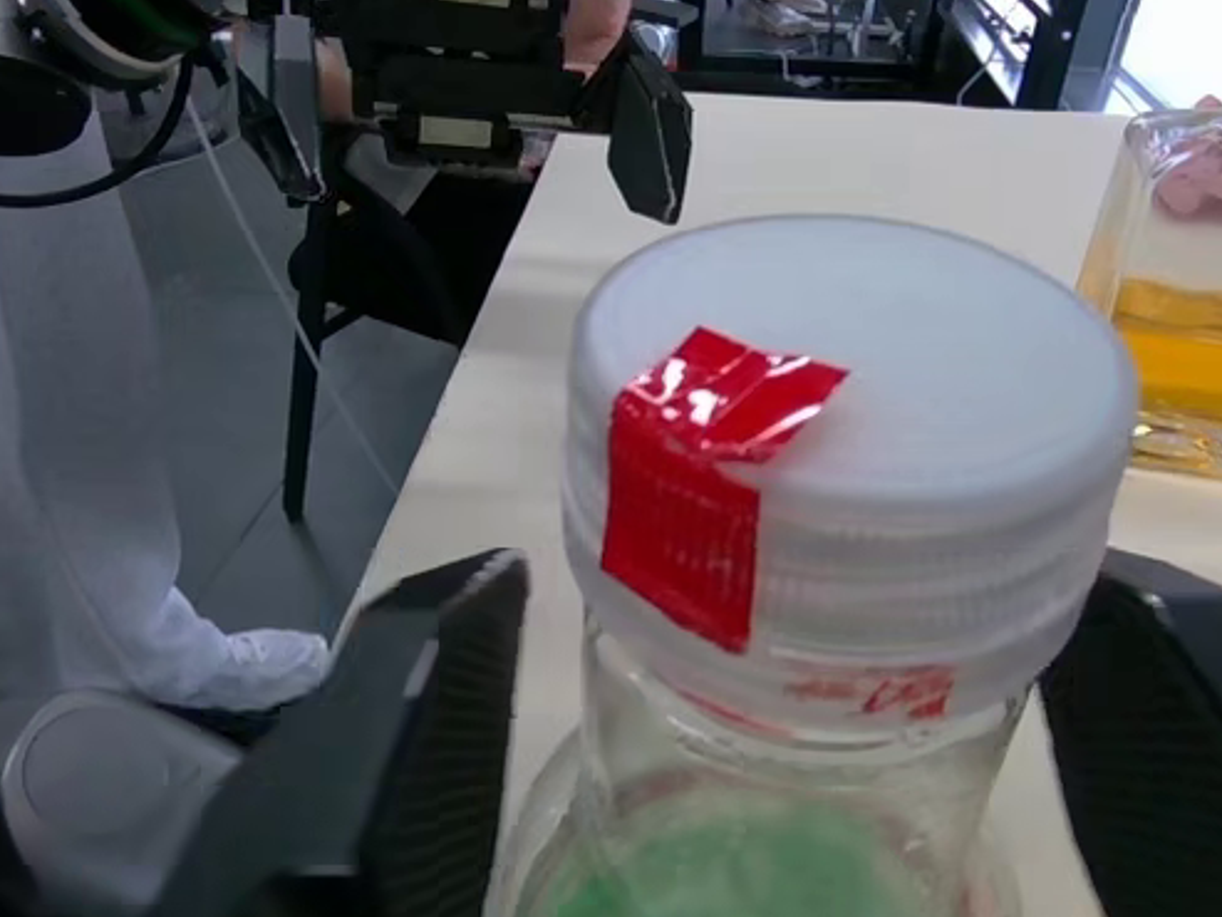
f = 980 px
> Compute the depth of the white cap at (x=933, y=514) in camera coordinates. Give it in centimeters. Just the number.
6.0
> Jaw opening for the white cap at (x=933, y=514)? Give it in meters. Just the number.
0.038
